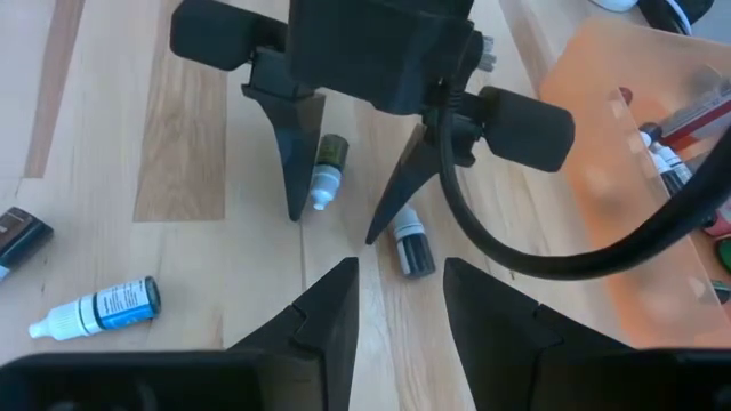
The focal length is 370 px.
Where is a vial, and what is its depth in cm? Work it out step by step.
Pixel: (107, 309)
Edge pixels: (88, 295), (99, 331)
Apparent span = sqrt((99 - 88)^2 + (331 - 295)^2) = 38 px
Physical span ≈ 1.7 cm
Depth = focal length * physical span / apparent span = 370 * 1.7 / 38 = 16.6 cm
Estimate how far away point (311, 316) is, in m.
0.07
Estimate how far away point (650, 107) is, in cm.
37.5
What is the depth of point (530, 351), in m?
0.06
